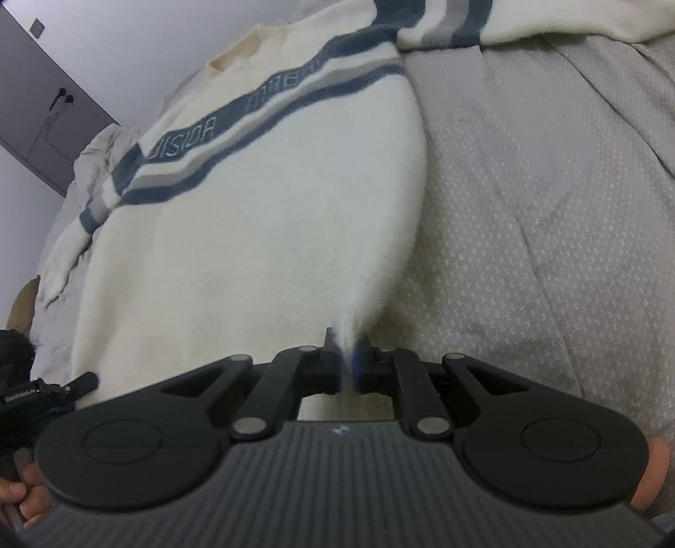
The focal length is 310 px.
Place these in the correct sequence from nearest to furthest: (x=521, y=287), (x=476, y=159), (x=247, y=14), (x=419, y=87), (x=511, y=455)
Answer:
(x=511, y=455) < (x=521, y=287) < (x=476, y=159) < (x=419, y=87) < (x=247, y=14)

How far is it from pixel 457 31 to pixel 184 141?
37.4 cm

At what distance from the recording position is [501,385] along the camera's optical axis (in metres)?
0.07

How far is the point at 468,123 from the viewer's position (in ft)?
0.71

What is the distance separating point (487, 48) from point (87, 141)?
182.8 centimetres

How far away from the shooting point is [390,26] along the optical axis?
0.29 m

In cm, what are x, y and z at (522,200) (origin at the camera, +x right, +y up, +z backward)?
(11.3, 4.1, -17.3)

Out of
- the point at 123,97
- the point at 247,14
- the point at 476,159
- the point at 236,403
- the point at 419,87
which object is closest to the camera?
the point at 236,403

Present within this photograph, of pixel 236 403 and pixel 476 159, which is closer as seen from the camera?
pixel 236 403

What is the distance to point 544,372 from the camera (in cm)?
13.0

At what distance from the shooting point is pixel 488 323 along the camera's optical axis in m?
0.15

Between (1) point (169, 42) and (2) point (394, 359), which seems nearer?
(2) point (394, 359)

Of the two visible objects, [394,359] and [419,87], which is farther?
[419,87]

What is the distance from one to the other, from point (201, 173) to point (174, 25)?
106.3cm

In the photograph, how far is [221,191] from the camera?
0.898 ft

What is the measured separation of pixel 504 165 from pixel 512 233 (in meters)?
0.06

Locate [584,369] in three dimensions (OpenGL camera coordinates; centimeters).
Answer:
(12.6, -5.5, -12.1)

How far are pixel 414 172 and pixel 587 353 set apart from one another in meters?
0.15

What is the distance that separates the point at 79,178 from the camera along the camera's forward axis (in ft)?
2.04

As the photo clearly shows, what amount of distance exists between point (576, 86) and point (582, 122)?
55mm

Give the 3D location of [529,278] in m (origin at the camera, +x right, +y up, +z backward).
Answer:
(0.103, -0.008, -0.152)

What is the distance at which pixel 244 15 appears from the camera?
82.5 cm

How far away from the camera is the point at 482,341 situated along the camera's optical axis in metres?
0.15
